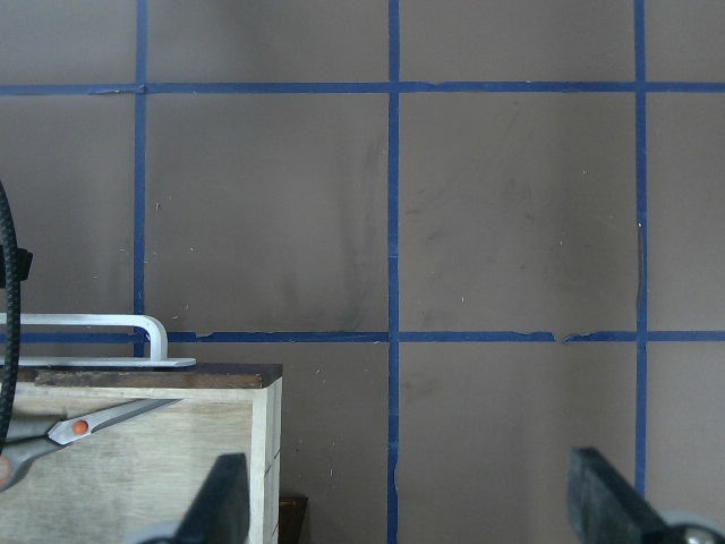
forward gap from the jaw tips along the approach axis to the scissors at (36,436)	20 centimeters
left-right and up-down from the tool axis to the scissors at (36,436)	left by 25 centimeters / down by 8 centimeters
